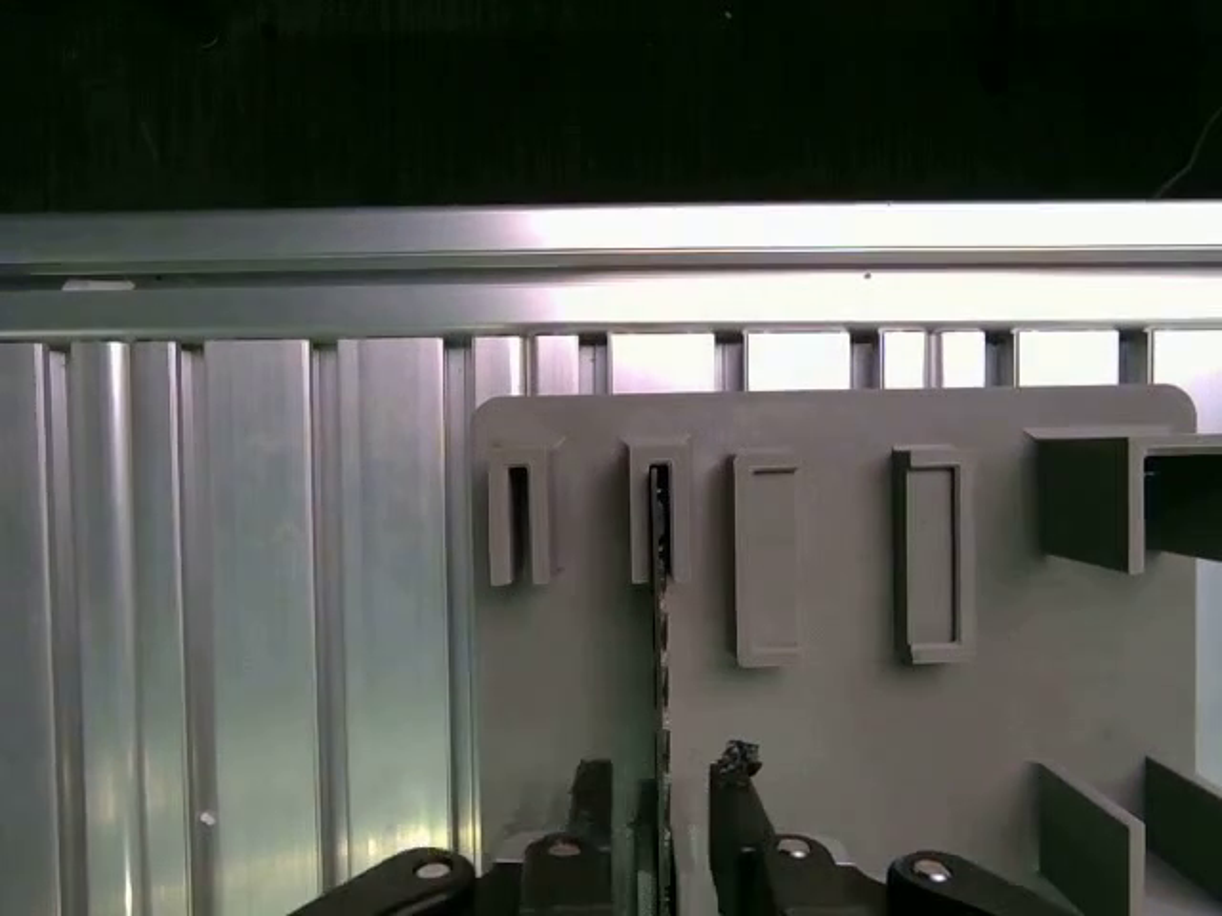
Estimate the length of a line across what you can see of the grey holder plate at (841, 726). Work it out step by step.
Physical span ≈ 20.6 cm
Edge pixels: (478, 657), (1194, 645)
Span in the image = √((1194 - 478)² + (657 - 645)²) = 716 px
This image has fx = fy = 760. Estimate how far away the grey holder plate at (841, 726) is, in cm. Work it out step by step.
Distance = focal length × physical span / span in the image = 760 × 20.6 / 716 = 21.9 cm
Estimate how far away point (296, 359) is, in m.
0.219
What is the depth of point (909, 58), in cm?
97.2
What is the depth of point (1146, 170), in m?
0.979
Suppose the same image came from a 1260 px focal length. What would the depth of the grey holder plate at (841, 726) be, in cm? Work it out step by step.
Distance = focal length × physical span / span in the image = 1260 × 20.6 / 716 = 36.3 cm
